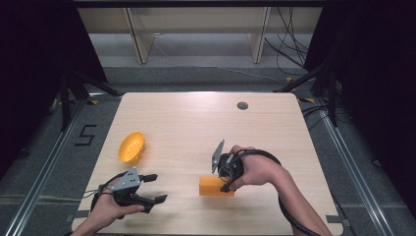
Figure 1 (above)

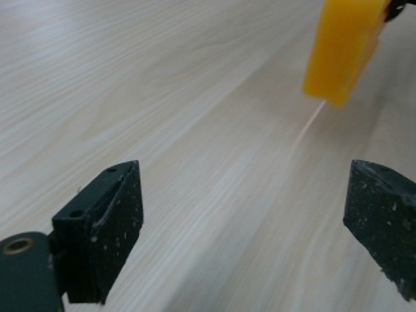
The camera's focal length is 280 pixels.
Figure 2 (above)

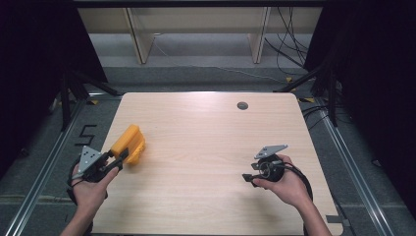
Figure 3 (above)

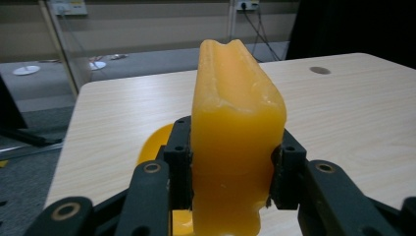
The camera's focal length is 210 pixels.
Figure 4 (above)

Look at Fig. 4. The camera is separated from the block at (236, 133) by 7.1 cm.
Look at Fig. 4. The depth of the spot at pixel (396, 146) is 32.1 cm.
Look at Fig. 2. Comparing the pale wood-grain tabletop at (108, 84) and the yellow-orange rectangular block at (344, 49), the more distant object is the pale wood-grain tabletop.
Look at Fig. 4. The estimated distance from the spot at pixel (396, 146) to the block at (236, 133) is 37.4 cm.
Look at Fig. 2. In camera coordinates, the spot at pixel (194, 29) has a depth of 33.5 cm.
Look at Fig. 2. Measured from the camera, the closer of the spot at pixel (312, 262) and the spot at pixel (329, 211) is the spot at pixel (312, 262).
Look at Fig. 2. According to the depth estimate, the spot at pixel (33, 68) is 25.7 cm from the camera.
